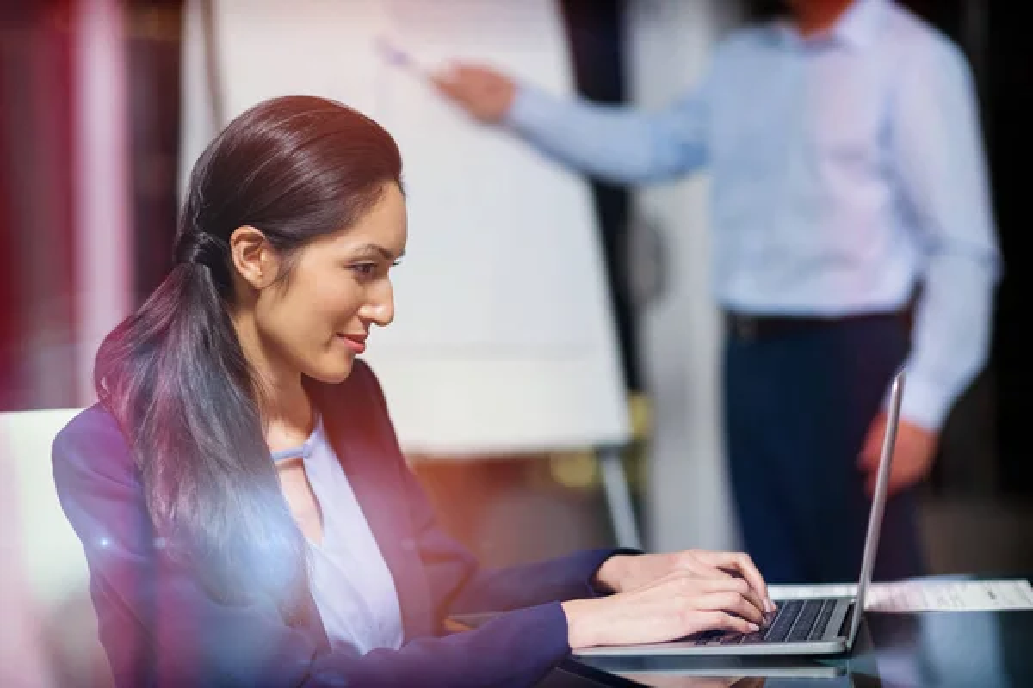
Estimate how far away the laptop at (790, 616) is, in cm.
200.8
